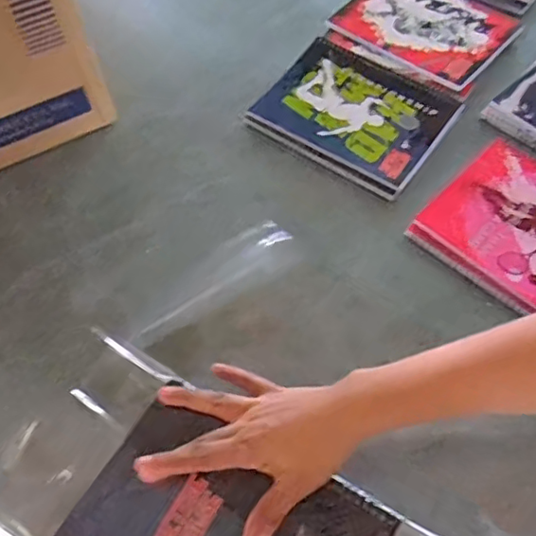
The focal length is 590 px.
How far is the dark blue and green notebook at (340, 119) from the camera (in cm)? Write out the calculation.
Opposite edges: (278, 78), (427, 158)
True span ≈ 18.6 cm
Apparent span = √((427 - 278)² + (158 - 78)²) = 169 px
Distance from the camera = focal length × true span / apparent span = 590 × 18.6 / 169 = 64.9 cm
